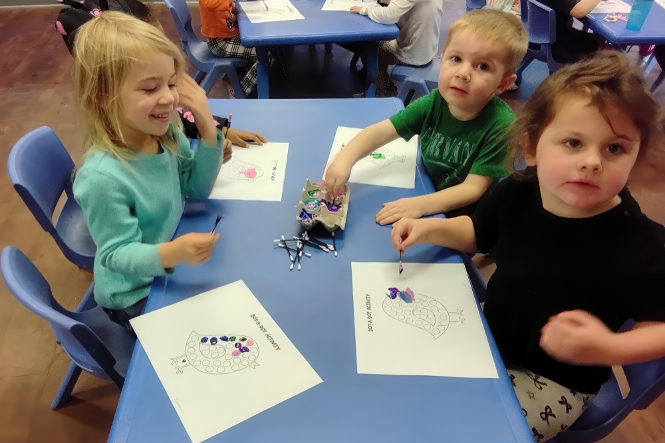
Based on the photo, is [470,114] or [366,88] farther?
[366,88]

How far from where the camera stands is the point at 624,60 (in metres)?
0.72

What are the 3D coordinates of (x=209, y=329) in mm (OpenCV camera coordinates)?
(-224, 198, 765)

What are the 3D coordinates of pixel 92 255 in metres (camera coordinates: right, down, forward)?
(-0.74, 0.10, 1.29)

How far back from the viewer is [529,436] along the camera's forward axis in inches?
25.5

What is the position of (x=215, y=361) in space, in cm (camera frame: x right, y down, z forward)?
(-20, 24, 72)

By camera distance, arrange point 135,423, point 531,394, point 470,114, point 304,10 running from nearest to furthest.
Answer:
1. point 135,423
2. point 531,394
3. point 470,114
4. point 304,10

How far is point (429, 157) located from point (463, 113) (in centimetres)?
16

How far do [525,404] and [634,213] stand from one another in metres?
0.43

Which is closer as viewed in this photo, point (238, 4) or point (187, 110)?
point (187, 110)

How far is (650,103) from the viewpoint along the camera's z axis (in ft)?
2.27

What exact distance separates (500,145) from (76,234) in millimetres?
1310

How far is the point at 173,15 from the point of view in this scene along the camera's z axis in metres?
2.27

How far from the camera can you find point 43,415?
1376 mm

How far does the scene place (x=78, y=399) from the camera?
1411 millimetres

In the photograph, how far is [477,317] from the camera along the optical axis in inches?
31.6

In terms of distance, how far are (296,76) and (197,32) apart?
81.1 inches

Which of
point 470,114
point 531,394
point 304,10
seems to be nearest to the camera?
point 531,394

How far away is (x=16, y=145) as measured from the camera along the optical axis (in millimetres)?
1143

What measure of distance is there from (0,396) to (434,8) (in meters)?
2.54

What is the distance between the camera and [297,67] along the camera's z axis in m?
2.67

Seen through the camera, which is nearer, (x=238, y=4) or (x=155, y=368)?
(x=155, y=368)

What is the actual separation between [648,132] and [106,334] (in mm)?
1224
